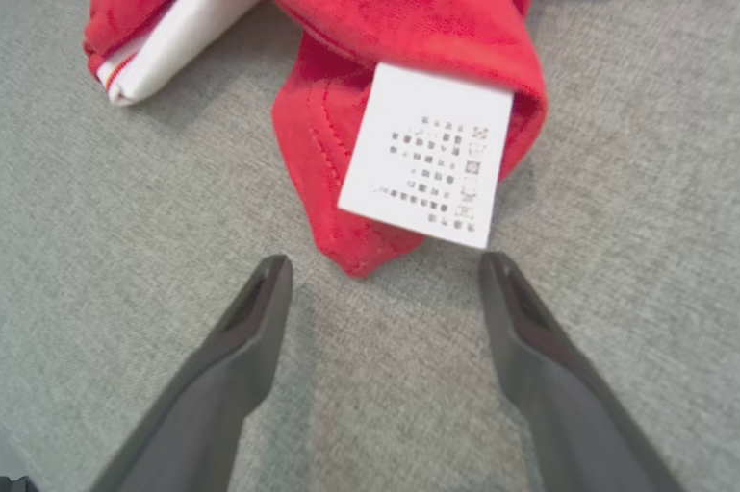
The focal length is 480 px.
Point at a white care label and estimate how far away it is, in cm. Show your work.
Location: (426, 154)
Opposite edges: (357, 138), (499, 171)
Size in pixels = sqrt((499 - 357)**2 + (171 - 138)**2) = 146 px
Real size ~ 2.7 cm
Distance from the camera = focal length * real size / size in pixels = 480 * 2.7 / 146 = 8.9 cm
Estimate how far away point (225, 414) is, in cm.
7.0
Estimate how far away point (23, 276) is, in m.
0.144
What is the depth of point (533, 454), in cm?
8.4
